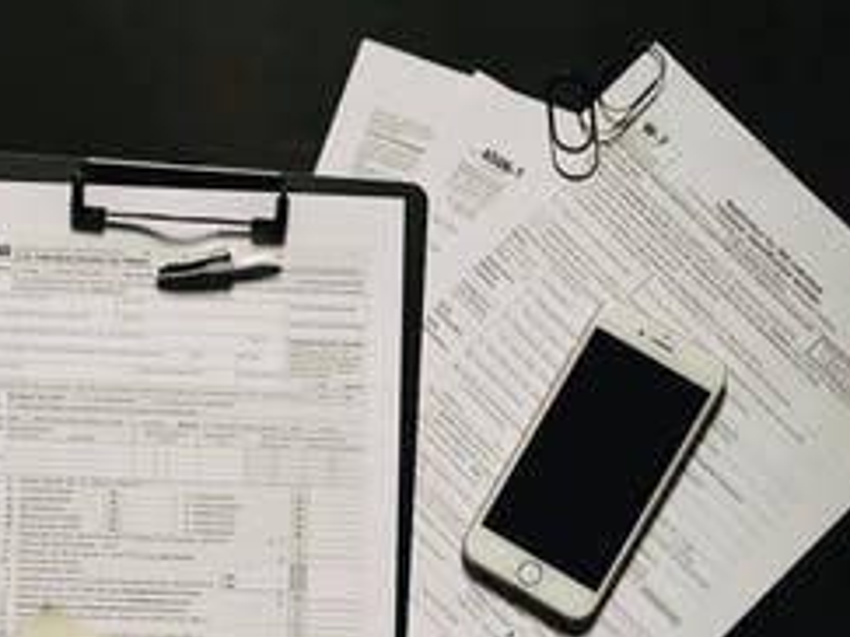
> How far from the 1040 tax form @ (183, 488) is the black clipboard @ (225, 229) in cm? Leave out the unit.
11.2
> How far from the surface at (669, 54) is the smartphone @ (592, 467) in cm? Leave out the unit.
18.4
> How far from the surface at (229, 1) is the surface at (239, 554) in cm? Leave out the unit.
23.9
> What's the z-distance of the surface at (669, 54) from the camera in cm? Leave out the unit.
96.5
> quick q: the surface at (229, 1) under 170 centimeters from the cam? (yes/no)
yes
